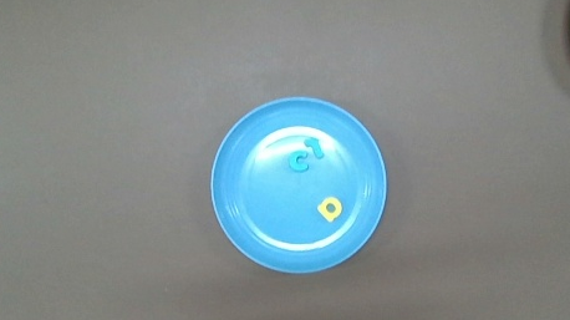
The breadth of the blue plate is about 198 mm.
